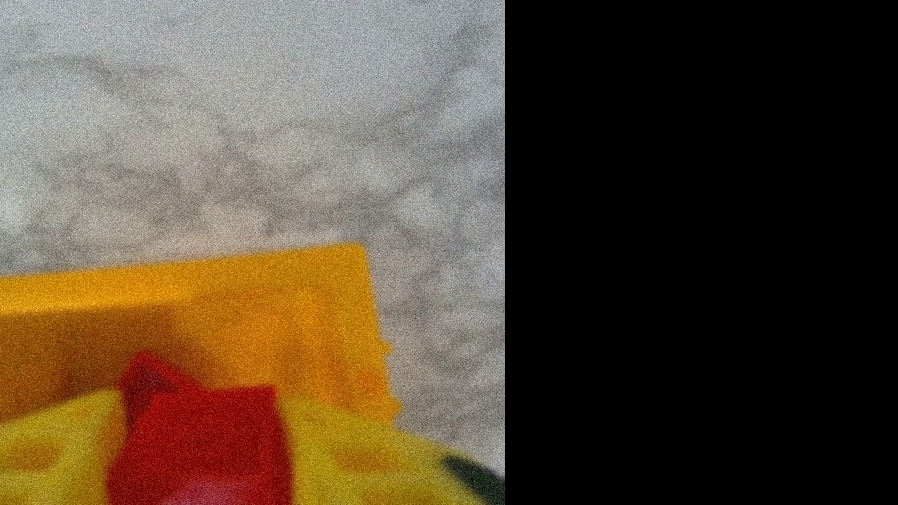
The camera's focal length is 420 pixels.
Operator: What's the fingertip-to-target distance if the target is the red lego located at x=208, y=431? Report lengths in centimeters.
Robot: 1.0 centimeters
